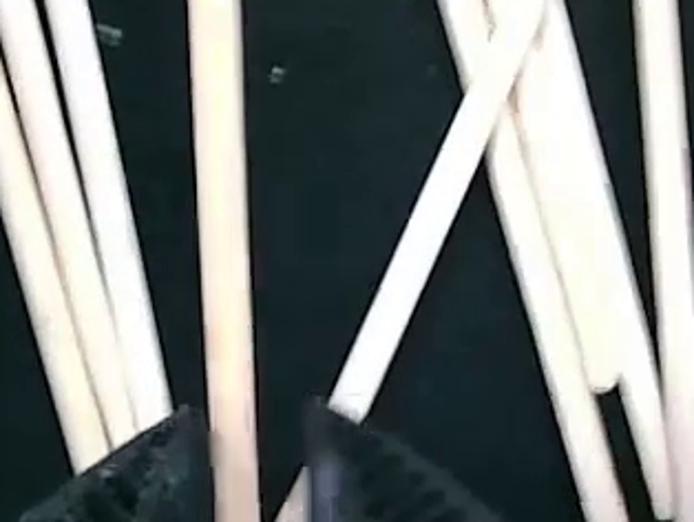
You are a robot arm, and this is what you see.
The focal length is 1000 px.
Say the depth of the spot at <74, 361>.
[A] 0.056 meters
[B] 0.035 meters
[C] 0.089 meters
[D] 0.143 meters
[D]
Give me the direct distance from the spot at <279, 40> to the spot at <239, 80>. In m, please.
0.009 meters
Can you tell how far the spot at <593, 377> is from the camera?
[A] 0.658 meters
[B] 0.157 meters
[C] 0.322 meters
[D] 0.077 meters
[B]
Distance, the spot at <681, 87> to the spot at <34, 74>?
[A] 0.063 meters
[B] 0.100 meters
[B]
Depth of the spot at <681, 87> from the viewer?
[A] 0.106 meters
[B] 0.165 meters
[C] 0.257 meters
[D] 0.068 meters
[B]
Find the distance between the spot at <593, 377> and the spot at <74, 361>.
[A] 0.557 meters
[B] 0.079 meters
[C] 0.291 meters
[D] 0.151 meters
[B]
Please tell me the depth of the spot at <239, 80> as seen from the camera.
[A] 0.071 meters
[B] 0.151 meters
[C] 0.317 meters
[B]
